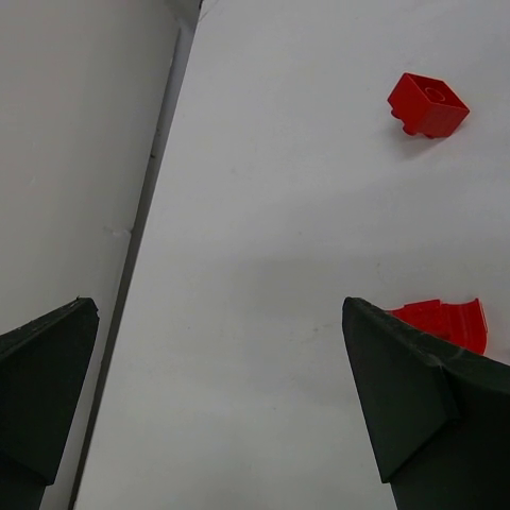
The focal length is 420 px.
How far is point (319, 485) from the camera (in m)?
0.227
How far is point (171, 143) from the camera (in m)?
0.429
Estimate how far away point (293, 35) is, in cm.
36.9
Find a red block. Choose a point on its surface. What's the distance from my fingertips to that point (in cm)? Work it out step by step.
Where the fingertips would meet: at (216, 306), depth ≈ 14.9 cm
Red block: at (424, 101), depth ≈ 22.7 cm
Ahead = object depth − fingertip depth = 22.7 − 14.9 = 7.8 cm
Right of the fingertips ≈ 11.2 cm
Down from the fingertips ≈ -10.4 cm
Total distance = √(ahead² + right² + down²) = √(7.8² + 11.2² + (-10.4)²) = 17.2 cm
